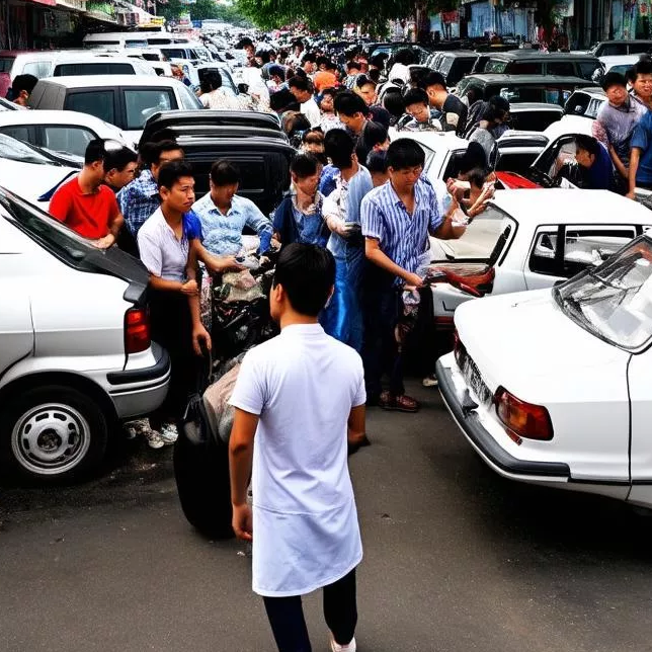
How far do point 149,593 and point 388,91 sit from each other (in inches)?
454

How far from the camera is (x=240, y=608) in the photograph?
199 inches

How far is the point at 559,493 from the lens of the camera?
592 cm

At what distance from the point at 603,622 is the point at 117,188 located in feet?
15.8

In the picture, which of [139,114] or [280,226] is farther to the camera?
[139,114]

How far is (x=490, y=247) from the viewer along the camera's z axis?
27.0ft

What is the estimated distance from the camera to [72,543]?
5730 millimetres

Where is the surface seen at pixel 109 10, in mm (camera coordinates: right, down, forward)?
(-9309, -13579, 50191)

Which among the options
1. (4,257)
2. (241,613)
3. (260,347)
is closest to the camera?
(260,347)

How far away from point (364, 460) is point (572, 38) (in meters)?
36.9

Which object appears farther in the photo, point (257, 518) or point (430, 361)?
point (430, 361)

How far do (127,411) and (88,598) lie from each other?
4.74 ft

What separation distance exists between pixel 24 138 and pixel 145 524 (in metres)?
7.93

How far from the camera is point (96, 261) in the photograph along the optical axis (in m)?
6.73

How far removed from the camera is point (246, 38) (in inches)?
1267

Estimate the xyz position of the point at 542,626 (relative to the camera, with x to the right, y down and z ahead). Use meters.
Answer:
(0.89, 1.24, 4.88)

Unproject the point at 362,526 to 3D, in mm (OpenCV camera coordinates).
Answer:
(184, 986, 5832)

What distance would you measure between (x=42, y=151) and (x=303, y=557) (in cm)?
899

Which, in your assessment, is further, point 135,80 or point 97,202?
point 135,80

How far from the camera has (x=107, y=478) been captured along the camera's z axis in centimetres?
656

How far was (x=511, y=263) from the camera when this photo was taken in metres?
7.39

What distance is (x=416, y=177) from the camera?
686 cm

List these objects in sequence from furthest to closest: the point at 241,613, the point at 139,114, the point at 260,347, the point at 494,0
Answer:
the point at 494,0, the point at 139,114, the point at 241,613, the point at 260,347
